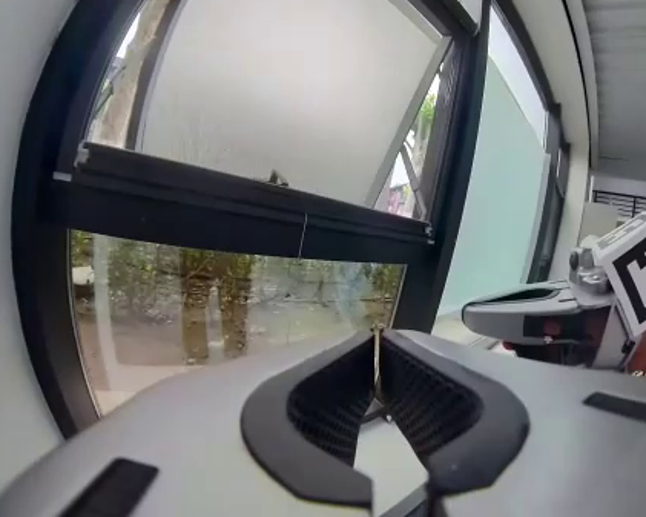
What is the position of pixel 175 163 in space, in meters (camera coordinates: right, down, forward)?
(-0.227, -0.133, 0.315)

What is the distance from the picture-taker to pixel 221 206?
362mm

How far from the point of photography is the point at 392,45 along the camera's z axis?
0.547 metres

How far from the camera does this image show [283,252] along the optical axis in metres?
0.451

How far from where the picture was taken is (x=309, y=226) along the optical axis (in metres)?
0.449

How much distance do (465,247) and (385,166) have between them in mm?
556

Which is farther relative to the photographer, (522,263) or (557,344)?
(522,263)

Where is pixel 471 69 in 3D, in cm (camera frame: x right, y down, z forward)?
(46.9, -62.1, 50.3)

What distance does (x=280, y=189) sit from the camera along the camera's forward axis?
1.322 ft

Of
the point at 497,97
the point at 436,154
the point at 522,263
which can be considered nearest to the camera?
the point at 436,154

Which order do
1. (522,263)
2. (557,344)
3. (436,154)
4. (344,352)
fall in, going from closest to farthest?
1. (344,352)
2. (557,344)
3. (436,154)
4. (522,263)

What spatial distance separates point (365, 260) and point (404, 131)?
52.9cm

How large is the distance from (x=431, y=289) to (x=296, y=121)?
2.162 feet

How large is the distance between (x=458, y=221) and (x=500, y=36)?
1286 millimetres

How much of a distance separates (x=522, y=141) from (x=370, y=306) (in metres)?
1.436

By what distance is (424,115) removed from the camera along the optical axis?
668 mm

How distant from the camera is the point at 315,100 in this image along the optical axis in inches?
23.52

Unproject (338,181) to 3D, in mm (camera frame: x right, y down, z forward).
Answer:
(48, -268, 784)

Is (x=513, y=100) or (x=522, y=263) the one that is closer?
(x=513, y=100)

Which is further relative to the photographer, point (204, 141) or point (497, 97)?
point (497, 97)

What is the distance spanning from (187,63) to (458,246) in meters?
1.153

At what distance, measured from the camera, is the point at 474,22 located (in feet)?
1.426

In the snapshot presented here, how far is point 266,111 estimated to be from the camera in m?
0.576
